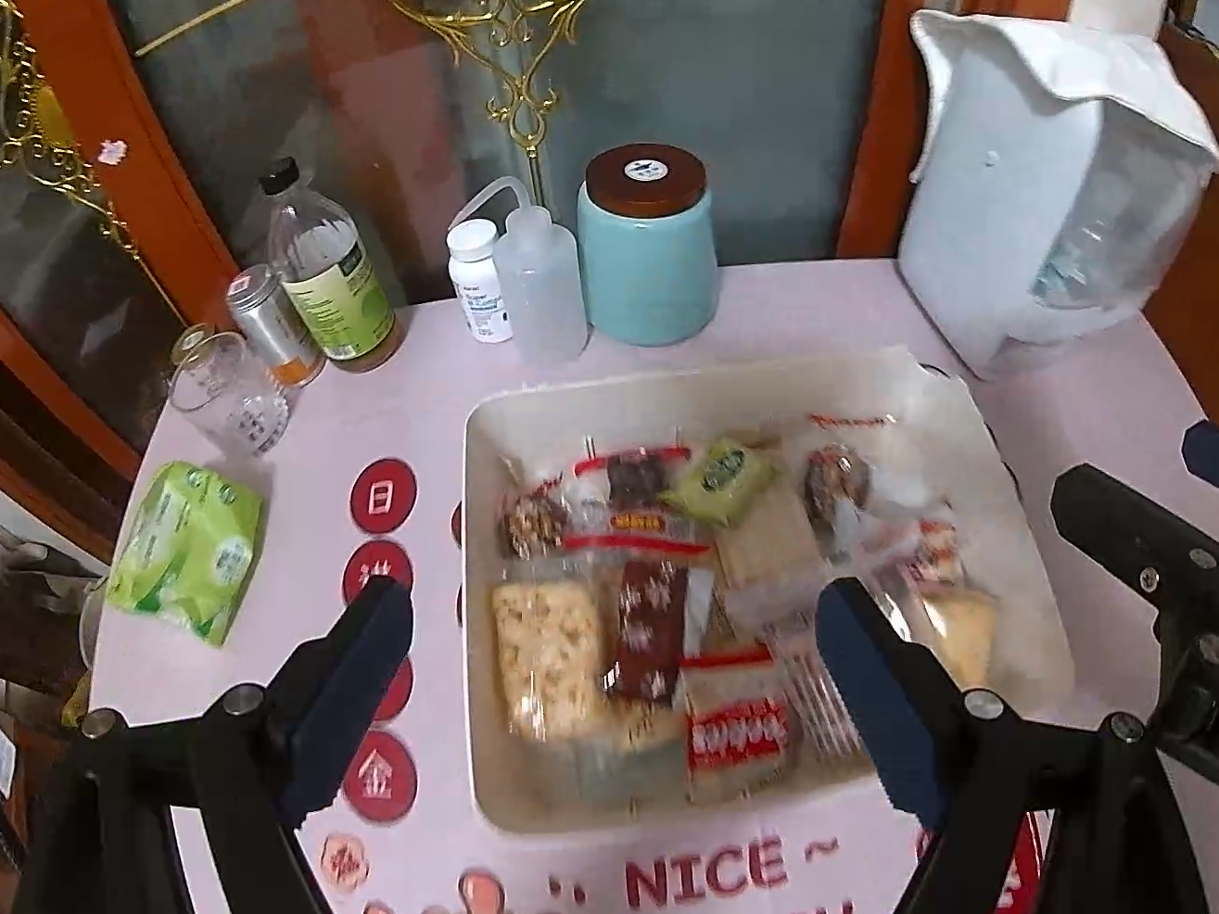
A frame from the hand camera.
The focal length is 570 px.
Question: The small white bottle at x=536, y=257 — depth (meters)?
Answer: Approx. 0.378 m

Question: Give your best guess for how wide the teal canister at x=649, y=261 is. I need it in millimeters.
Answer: Approx. 97 mm

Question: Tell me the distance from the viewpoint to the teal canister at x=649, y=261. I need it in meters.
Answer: Approx. 0.388 m

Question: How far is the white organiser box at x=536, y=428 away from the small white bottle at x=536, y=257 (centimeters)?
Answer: Approx. 11.9 cm

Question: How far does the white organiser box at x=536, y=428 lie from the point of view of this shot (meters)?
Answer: Approx. 0.360 m

